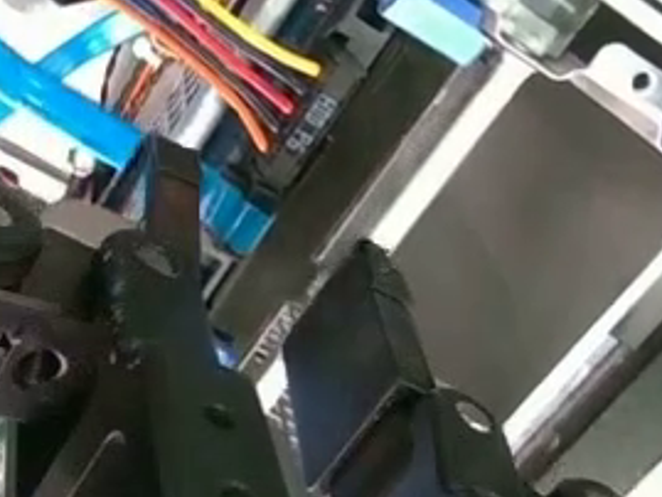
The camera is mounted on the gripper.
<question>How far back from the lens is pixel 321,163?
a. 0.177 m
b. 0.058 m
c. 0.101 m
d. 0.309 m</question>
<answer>a</answer>
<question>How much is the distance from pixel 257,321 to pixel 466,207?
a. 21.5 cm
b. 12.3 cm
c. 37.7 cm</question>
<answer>b</answer>
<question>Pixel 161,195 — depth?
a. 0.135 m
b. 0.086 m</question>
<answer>a</answer>
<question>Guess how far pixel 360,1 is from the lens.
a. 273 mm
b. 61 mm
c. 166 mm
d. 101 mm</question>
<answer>c</answer>
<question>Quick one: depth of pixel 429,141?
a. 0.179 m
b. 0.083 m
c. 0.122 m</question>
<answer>a</answer>
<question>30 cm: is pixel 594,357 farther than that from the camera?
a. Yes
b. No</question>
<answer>b</answer>
